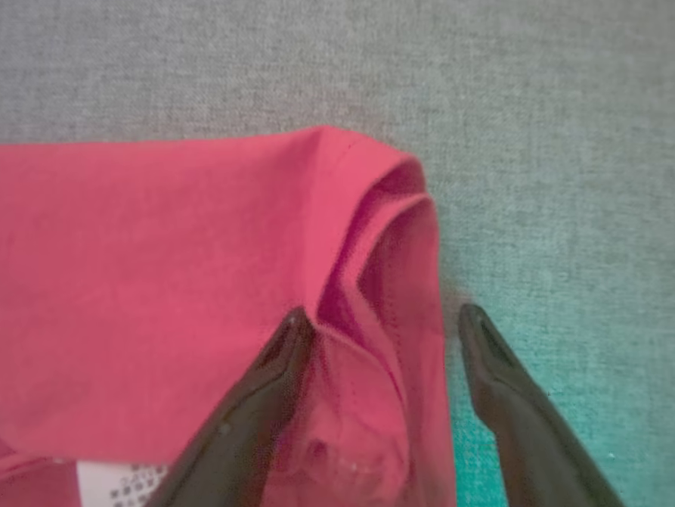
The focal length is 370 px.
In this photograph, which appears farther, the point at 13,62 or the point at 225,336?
the point at 13,62

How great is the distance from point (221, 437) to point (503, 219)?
0.276 feet

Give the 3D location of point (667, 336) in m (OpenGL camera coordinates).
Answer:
(0.089, -0.022, -0.088)

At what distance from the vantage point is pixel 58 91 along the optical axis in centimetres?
11.9

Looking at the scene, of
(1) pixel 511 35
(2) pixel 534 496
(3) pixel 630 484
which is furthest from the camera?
(1) pixel 511 35

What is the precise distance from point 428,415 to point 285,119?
8.8 cm

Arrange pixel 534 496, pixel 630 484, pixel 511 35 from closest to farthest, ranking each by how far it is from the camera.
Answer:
pixel 534 496
pixel 630 484
pixel 511 35

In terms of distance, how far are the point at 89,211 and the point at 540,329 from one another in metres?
0.121

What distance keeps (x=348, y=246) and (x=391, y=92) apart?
5.0 cm

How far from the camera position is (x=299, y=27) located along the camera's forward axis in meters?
0.113

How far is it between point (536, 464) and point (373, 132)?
0.087 meters

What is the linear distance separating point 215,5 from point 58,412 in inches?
4.62

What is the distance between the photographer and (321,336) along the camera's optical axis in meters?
0.091

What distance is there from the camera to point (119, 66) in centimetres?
11.8

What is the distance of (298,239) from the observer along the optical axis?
0.096 metres

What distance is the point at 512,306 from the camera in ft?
0.309

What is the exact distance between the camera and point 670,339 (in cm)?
8.8

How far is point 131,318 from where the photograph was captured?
9.7 cm

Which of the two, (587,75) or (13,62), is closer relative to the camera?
(587,75)

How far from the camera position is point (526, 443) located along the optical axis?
6.1cm

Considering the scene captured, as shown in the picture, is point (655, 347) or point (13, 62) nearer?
point (655, 347)

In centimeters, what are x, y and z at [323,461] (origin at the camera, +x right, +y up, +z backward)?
(-0.4, -5.0, -8.7)

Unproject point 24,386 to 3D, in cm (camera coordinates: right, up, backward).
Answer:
(-7.7, -3.3, -9.4)
